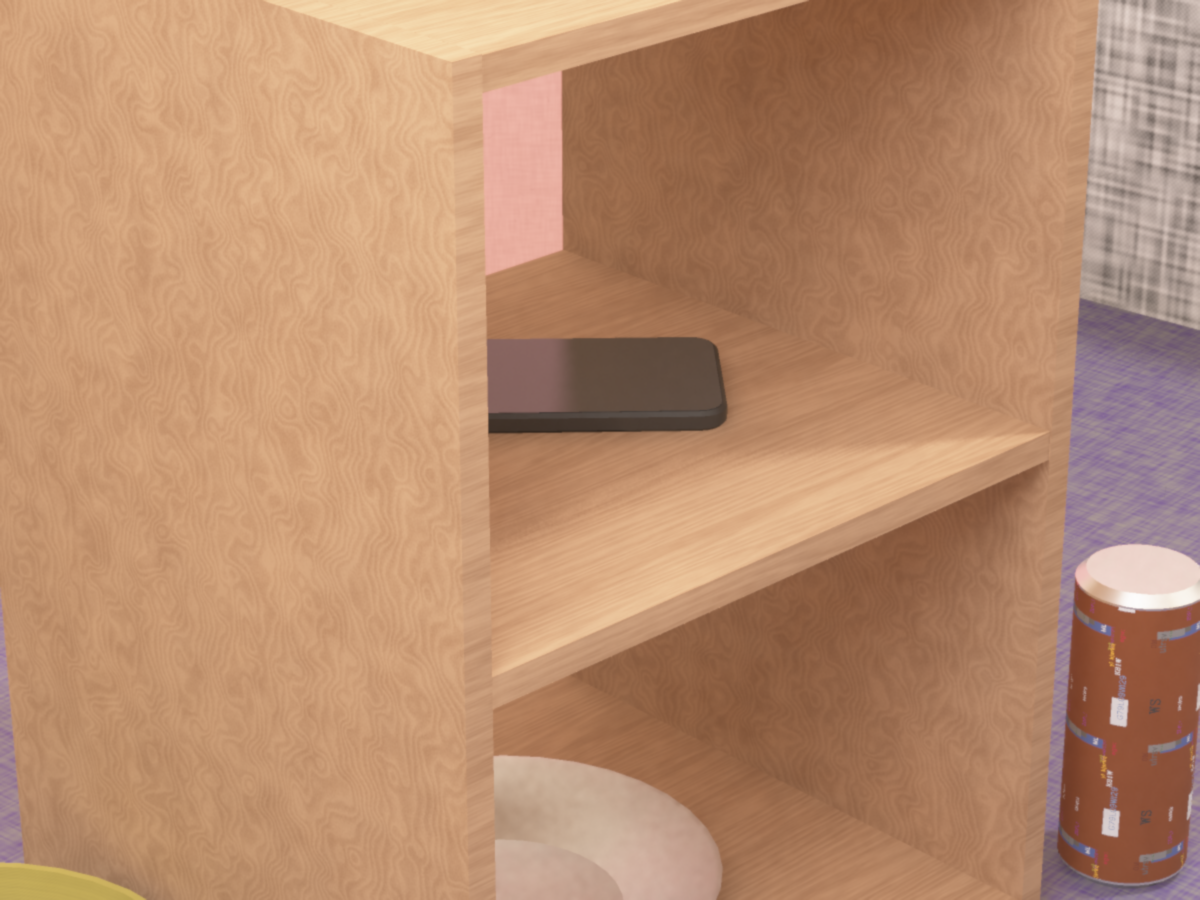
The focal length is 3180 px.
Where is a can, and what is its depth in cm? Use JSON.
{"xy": [1131, 716], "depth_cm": 125.8}
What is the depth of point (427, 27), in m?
0.947
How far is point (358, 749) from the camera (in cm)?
105.2
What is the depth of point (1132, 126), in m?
1.833
